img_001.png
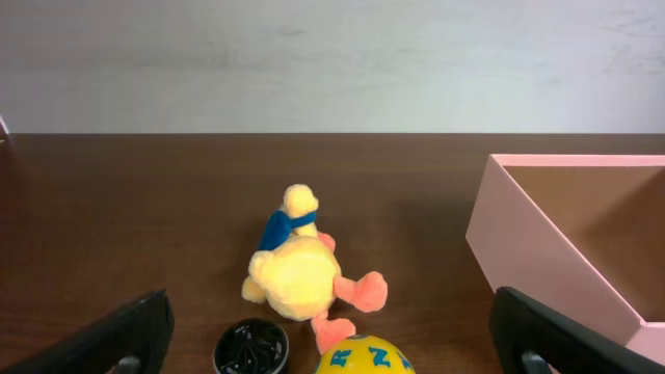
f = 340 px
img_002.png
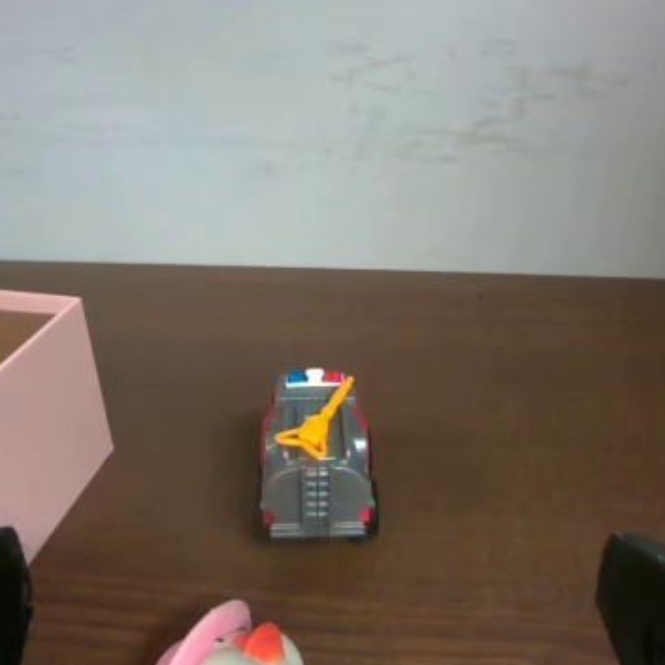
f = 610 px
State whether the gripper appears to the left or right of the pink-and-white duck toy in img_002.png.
Right
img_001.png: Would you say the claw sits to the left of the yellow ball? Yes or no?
Yes
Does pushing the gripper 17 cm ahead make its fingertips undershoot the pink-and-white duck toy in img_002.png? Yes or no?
No
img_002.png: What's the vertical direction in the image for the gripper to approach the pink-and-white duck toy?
Down
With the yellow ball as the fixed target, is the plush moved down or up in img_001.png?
Down
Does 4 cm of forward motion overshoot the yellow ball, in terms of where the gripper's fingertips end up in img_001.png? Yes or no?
No
